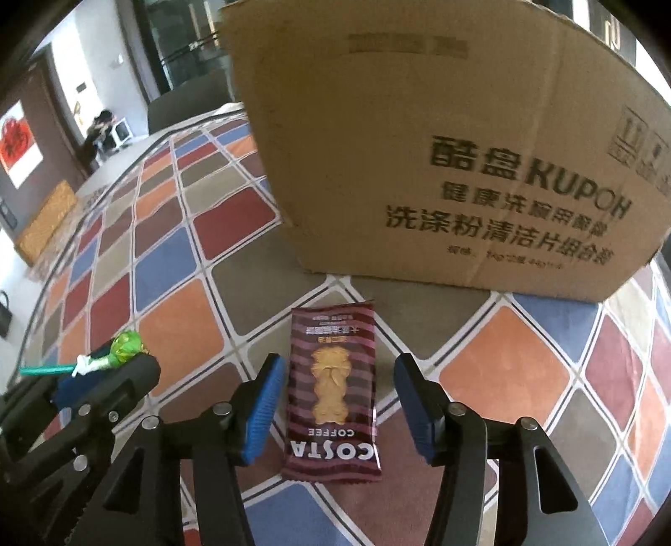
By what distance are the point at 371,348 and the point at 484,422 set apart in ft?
0.218

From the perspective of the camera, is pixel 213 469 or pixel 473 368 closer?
pixel 213 469

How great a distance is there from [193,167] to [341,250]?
0.963ft

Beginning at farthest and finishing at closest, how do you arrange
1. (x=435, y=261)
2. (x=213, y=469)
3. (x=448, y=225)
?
(x=435, y=261) > (x=448, y=225) > (x=213, y=469)

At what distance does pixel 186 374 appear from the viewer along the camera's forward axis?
0.132 meters

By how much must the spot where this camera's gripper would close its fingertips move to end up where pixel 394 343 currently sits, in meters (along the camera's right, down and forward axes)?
(0.027, -0.008, 0.002)

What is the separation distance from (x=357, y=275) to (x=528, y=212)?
10.2cm

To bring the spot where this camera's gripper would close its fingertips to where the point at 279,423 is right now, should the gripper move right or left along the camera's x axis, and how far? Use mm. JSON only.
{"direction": "left", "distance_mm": 31}

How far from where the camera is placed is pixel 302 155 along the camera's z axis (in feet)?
0.281

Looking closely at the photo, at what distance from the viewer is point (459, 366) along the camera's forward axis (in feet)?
0.391

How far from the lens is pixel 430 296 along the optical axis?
143mm

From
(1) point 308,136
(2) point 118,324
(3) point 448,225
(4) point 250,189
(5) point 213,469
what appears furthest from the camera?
(4) point 250,189

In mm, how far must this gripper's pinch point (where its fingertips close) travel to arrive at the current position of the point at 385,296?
44

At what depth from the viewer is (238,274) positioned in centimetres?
16.8

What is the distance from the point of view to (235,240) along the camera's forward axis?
7.40 inches

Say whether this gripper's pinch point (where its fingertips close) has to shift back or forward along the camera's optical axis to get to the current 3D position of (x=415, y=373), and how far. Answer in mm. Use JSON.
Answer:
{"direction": "back", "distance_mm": 33}

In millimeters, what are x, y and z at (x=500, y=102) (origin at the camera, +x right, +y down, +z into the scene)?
(48, -55, 50)

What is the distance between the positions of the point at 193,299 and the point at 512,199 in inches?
7.63

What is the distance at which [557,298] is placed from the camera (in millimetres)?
129

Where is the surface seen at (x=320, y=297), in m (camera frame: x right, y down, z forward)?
(-0.011, 0.005, 0.151)

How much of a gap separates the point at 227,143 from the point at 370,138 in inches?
13.56

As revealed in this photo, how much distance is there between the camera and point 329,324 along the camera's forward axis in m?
0.131

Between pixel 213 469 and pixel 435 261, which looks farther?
pixel 435 261

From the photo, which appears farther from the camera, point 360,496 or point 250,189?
point 250,189

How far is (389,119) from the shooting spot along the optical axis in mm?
67

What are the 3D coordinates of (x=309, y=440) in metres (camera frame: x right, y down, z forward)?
(-0.013, 0.067, 0.101)
